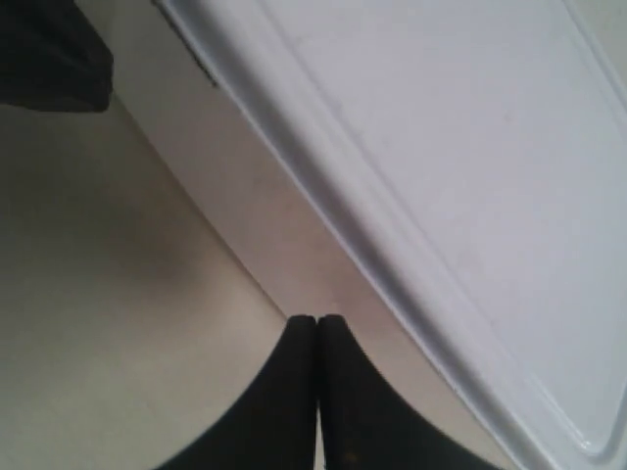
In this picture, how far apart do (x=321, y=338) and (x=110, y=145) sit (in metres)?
0.095

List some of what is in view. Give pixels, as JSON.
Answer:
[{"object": "white container", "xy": [441, 166]}]

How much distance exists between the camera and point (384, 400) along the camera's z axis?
79 millimetres

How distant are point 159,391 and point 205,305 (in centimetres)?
2.9

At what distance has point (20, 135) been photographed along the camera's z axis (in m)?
0.138

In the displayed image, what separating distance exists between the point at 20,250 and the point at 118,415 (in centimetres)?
5.2

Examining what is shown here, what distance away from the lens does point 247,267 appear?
167 millimetres

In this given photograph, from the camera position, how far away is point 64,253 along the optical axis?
0.137 metres

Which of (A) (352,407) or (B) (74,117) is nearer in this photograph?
(A) (352,407)

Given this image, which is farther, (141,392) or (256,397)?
(141,392)

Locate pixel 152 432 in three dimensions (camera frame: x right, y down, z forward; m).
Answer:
(-0.045, 0.061, 0.137)

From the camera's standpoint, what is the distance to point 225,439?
6.7 cm

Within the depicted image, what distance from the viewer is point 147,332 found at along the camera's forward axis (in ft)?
0.472

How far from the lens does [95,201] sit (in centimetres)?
14.6

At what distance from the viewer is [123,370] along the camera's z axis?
137 mm

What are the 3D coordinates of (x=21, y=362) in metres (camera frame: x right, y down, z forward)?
(-0.074, 0.037, 0.124)

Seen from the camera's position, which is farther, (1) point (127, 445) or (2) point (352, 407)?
(1) point (127, 445)

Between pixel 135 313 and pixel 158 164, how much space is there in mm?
49
